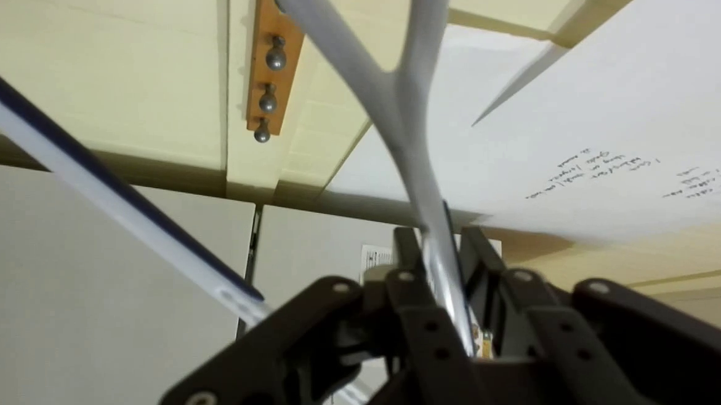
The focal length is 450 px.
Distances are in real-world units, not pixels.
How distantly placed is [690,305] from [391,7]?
1528 millimetres

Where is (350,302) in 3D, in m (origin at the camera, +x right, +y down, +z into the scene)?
(-0.003, 0.025, 0.114)

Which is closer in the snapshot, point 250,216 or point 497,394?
point 497,394

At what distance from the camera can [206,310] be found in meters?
0.728

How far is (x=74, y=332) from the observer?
67.1 cm

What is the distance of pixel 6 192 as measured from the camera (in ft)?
2.280

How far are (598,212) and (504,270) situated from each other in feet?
2.789

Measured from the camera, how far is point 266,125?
54.1 centimetres

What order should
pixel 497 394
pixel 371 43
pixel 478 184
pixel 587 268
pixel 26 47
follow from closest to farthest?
pixel 497 394, pixel 371 43, pixel 26 47, pixel 478 184, pixel 587 268

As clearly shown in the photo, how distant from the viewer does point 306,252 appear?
79.6cm

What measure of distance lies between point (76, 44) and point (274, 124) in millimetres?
227

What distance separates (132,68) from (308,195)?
425 millimetres

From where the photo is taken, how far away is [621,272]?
137.0cm

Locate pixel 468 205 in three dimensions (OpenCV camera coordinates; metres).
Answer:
(0.209, 0.006, 0.881)

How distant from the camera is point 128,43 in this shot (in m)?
0.480

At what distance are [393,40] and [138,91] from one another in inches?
13.44

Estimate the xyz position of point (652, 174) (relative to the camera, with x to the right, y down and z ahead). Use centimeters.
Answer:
(44.1, -4.2, 69.1)

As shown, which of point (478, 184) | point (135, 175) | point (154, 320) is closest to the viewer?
point (154, 320)

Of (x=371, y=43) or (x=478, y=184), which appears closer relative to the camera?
(x=371, y=43)

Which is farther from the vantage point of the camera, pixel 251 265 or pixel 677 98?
pixel 251 265

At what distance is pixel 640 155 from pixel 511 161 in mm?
167

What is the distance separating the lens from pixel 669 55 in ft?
1.361

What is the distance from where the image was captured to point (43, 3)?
43.2cm
